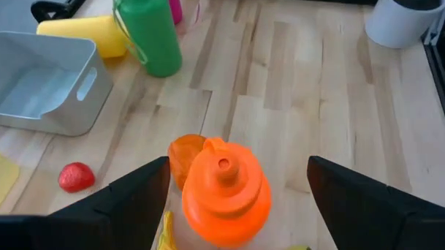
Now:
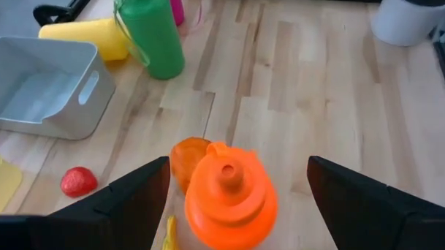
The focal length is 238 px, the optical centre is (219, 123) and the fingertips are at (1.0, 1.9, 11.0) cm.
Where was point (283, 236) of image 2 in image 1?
[277, 232]
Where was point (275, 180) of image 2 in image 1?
[270, 176]
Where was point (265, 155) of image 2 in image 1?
[260, 152]
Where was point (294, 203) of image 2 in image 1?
[288, 200]
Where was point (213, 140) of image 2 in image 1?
[210, 137]
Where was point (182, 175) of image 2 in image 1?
[179, 171]
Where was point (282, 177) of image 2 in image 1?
[276, 174]
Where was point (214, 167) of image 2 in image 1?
[210, 160]
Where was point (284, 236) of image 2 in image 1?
[277, 232]
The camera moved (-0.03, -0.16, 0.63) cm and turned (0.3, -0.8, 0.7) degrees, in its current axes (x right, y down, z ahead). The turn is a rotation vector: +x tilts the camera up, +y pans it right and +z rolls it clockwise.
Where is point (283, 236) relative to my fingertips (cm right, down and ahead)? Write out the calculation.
Match in image 1: (277, 232)
Lens distortion: small
With the camera's turn undone = (277, 232) rotated by (-0.3, 0.8, -0.7) degrees = (282, 233)
Parallax in y = 233 - 236 = -3 px, too small to triangulate
Depth by eye ≈ 28.2 cm
Right of the camera ≈ 7.8 cm
Down from the camera ≈ 13.5 cm
Offset = (right, down, depth) - fingertips = (7.8, 13.5, 28.2) - (1.0, 1.9, 11.0) = (6.8, 11.6, 17.2) cm
If I closed now, would that point be between the fingertips? no
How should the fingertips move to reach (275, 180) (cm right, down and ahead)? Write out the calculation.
Match in image 1: (270, 176)
Lens distortion: small
With the camera's turn undone = (270, 176) rotated by (-0.3, 0.8, -0.7) degrees = (274, 177)
Parallax in y = 177 - 180 = -3 px, too small to triangulate
Depth by eye ≈ 31.7 cm
Right of the camera = (x - centre x) × depth / focal length = (275 - 219) × 31.7 / 238 = 7.5 cm
Down from the camera = (y - centre y) × depth / focal length = (180 - 123) × 31.7 / 238 = 7.6 cm
Offset = (right, down, depth) - fingertips = (7.5, 7.6, 31.7) - (1.0, 1.9, 11.0) = (6.5, 5.7, 20.7) cm
If I closed now, would that point be between the fingertips? no
